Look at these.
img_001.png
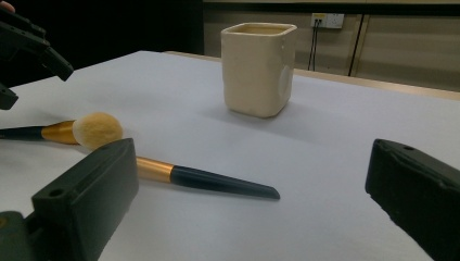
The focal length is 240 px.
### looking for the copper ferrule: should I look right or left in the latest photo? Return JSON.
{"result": "left"}

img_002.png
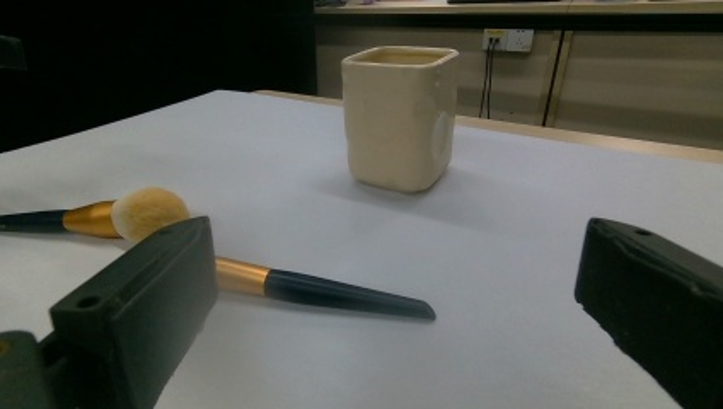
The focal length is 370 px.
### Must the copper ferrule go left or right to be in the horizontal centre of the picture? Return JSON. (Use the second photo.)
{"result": "right"}

